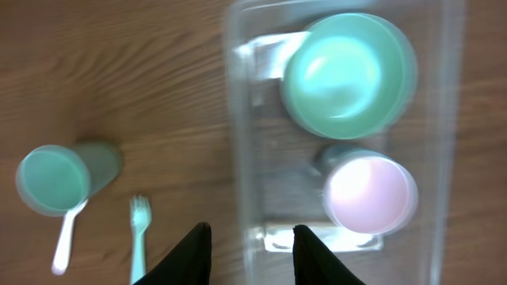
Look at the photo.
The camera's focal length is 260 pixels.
[request] Is the pale green bowl seen at (349, 81) on the right-hand or left-hand side of the teal cup seen at (64, 173) in this picture?
[reply] Right.
[request] Tell me the move, in the camera's own directions (left/right, up/down, forward/back), that brings the container seen at (397, 258) to where the teal cup seen at (64, 173) is. (Unit: millimetres) Roughly is fine.
[reply] 435 millimeters to the left, then 121 millimeters up, then 32 millimeters back.
[request] With the pale green bowl seen at (349, 81) as the reference, is the white spoon seen at (62, 253) to its left or right in the image?
[reply] Left.
[request] For moving the teal cup seen at (64, 173) to the pale green bowl seen at (349, 81), state the direction in the image: up or down.
[reply] Up.
